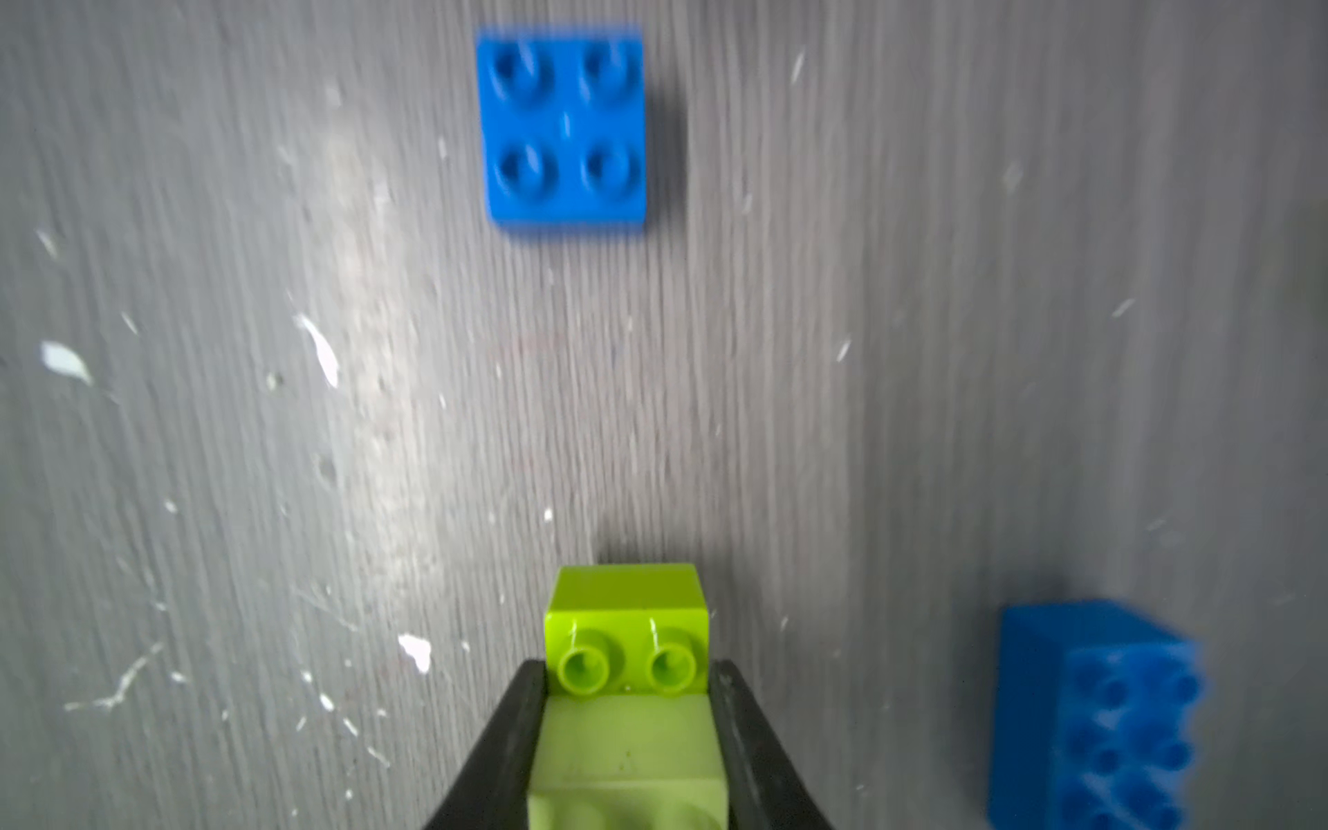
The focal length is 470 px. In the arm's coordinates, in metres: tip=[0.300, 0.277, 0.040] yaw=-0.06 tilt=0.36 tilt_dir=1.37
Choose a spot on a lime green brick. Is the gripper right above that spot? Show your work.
Lime green brick: pixel (629, 618)
Spot straight below the gripper: (645, 683)
Gap right in the image ~ -0.003 m
Gap up in the image ~ 0.016 m
Image right, in the arm's axes = (cos(yaw), sin(yaw)) = (cos(-0.06), sin(-0.06)) = (0.998, -0.060)
Image up, in the arm's axes = (-sin(yaw), cos(yaw)) = (0.060, 0.998)
Move = gap right * image right + gap up * image up = -0.003 * (0.998, -0.060) + 0.016 * (0.060, 0.998) = (-0.002, 0.016) m
Target = tip + move = (0.300, 0.277) + (-0.002, 0.016) = (0.298, 0.293) m
Length of the move = sqrt((-0.002)**2 + 0.016**2) = 0.016 m
Lined up (within 0.02 m)? 0.016 < 0.02, so yes
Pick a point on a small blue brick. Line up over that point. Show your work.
Small blue brick: pixel (560, 88)
Spot straight below the gripper: (645, 683)
Gap right in the image ~ -0.016 m
Gap up in the image ~ 0.108 m
Image right, in the arm's axes = (cos(yaw), sin(yaw)) = (cos(-0.06), sin(-0.06)) = (0.998, -0.060)
Image up, in the arm's axes = (-sin(yaw), cos(yaw)) = (0.060, 0.998)
Move = gap right * image right + gap up * image up = -0.016 * (0.998, -0.060) + 0.108 * (0.060, 0.998) = (-0.009, 0.109) m
Target = tip + move = (0.300, 0.277) + (-0.009, 0.109) = (0.291, 0.386) m
Length of the move = sqrt((-0.009)**2 + 0.109**2) = 0.109 m
Lined up before the move (within 0.02 m)? 0.109 >= 0.02, so no
